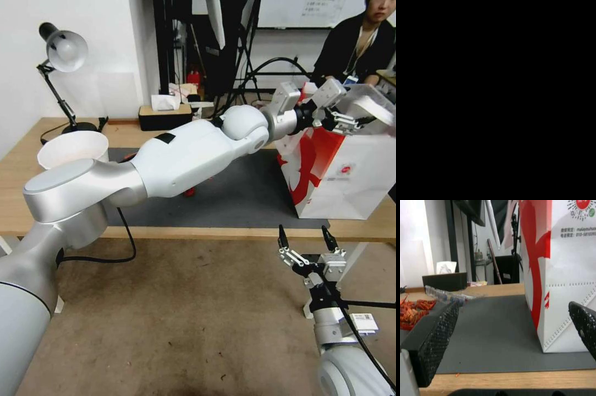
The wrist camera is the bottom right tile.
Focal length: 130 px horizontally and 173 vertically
| the spot at <427, 341> vs the spot at <565, 246> nearer | spot at <427, 341> |
| front-most of the spot at <561, 304>, the spot at <510, 292> | spot at <561, 304> |
| the bag located at <578, 267> depth (centimeters) | 20 |
| front-most of the spot at <470, 240>, the spot at <589, 336> | spot at <589, 336> |
| distance from the bag located at <578, 267> to the spot at <589, 336> (centimeters) | 14 |
